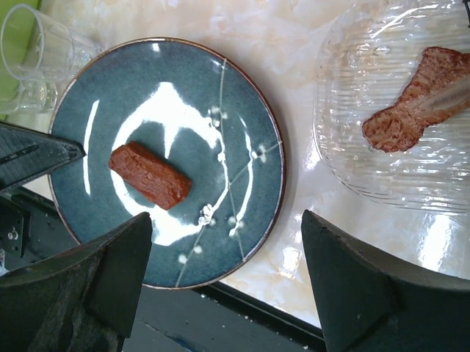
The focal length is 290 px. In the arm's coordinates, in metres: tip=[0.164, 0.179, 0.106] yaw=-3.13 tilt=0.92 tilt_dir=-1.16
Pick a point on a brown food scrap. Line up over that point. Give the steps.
Brown food scrap: pixel (162, 185)
Spot straight below the gripper: (274, 200)
Error right in the picture: about -0.098 m
Error up in the picture: about 0.008 m
Picture right, in the arm's axes = (cos(yaw), sin(yaw)) = (cos(-3.13), sin(-3.13)) = (-1.000, -0.012)
Picture up, in the arm's axes = (-sin(yaw), cos(yaw)) = (0.012, -1.000)
Move = error right * picture right + error up * picture up = -0.098 * (-1.000, -0.012) + 0.008 * (0.012, -1.000) = (0.098, -0.007) m
Goal = tip + move = (0.164, 0.179) + (0.098, -0.007) = (0.262, 0.172) m
Distance to move = sqrt(0.098^2 + (-0.007)^2) = 0.098 m
Lined up to begin with (within 0.02 m)? 0.098 >= 0.02, so no
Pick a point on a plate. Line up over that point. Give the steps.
Plate: pixel (169, 94)
Spot straight below the gripper: (274, 200)
Error right in the picture: about -0.097 m
Error up in the picture: about 0.087 m
Picture right, in the arm's axes = (cos(yaw), sin(yaw)) = (cos(-3.13), sin(-3.13)) = (-1.000, -0.012)
Picture up, in the arm's axes = (-sin(yaw), cos(yaw)) = (0.012, -1.000)
Move = error right * picture right + error up * picture up = -0.097 * (-1.000, -0.012) + 0.087 * (0.012, -1.000) = (0.098, -0.086) m
Goal = tip + move = (0.164, 0.179) + (0.098, -0.086) = (0.262, 0.093) m
Distance to move = sqrt(0.098^2 + (-0.086)^2) = 0.130 m
Lined up to begin with (within 0.02 m)? 0.130 >= 0.02, so no
